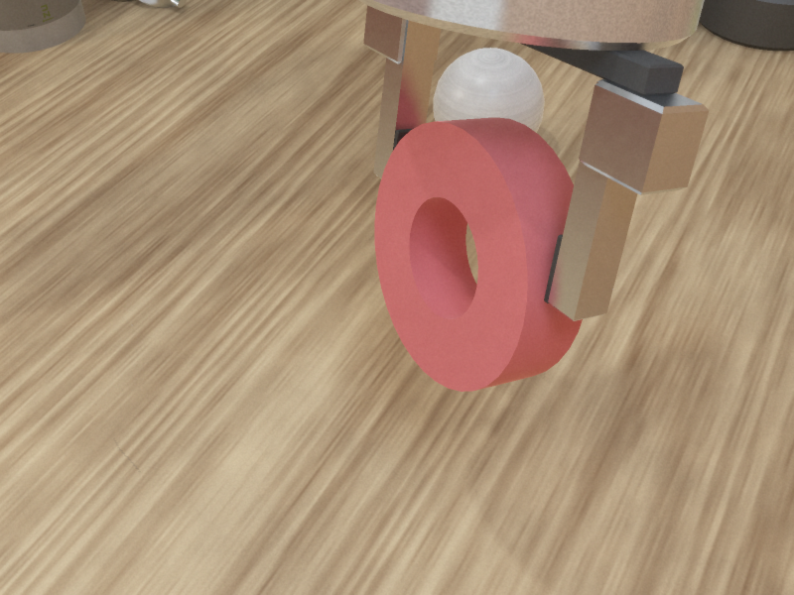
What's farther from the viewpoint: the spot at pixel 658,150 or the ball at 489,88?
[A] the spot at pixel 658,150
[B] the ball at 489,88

B

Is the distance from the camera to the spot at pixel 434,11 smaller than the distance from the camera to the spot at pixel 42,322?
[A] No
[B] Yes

B

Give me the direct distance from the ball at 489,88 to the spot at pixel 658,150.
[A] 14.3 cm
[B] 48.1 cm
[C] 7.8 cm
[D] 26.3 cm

D

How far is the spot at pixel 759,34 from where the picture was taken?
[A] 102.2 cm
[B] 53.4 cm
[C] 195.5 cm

B

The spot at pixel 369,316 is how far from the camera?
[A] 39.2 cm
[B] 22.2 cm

A

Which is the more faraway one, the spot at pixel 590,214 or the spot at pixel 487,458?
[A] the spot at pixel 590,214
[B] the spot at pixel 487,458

B

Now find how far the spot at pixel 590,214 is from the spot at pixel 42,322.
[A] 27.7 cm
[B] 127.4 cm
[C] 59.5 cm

A

